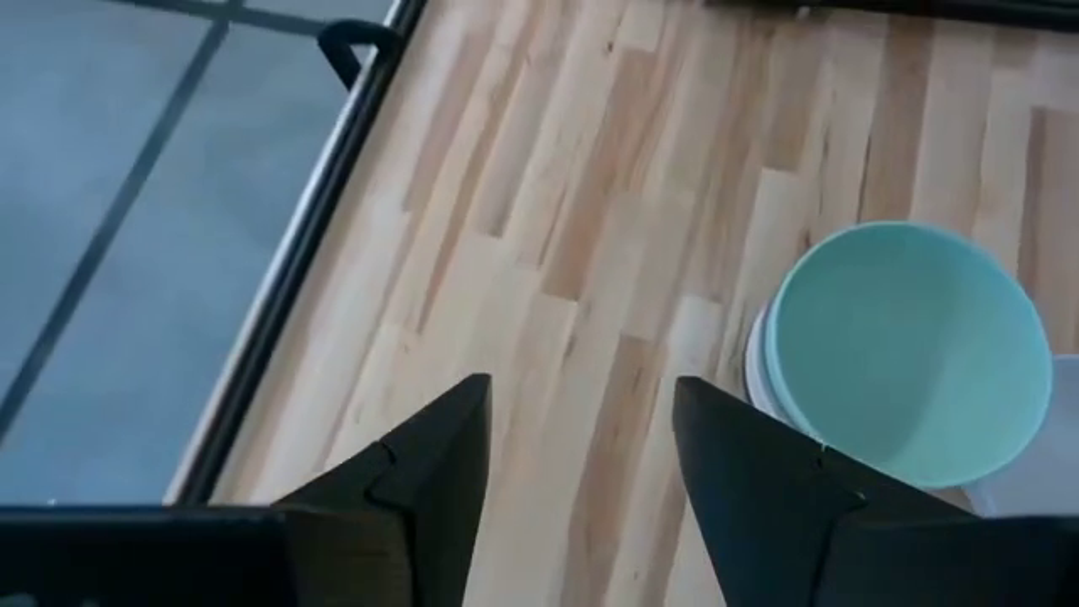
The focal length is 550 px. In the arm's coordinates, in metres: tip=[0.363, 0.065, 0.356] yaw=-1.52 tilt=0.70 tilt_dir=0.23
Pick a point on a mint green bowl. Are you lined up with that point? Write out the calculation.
Mint green bowl: at (907, 359)
Where the gripper would land if lowered straight down: (623, 477)
Error right in the image ≈ 0.191 m
Error up in the image ≈ 0.067 m
Image right, in the arm's axes = (cos(yaw), sin(yaw)) = (cos(-1.52), sin(-1.52)) = (0.051, -0.999)
Image up, in the arm's axes = (-sin(yaw), cos(yaw)) = (0.999, 0.051)
Move = error right × image right + error up × image up = 0.191 × (0.051, -0.999) + 0.067 × (0.999, 0.051) = (0.077, -0.187) m
Goal = tip + move = (0.363, 0.065) + (0.077, -0.187) = (0.440, -0.122) m
Length of the move = √(0.077² + (-0.187)²) = 0.202 m
Lined up (within 0.02 m)? 0.202 ≥ 0.02, so no
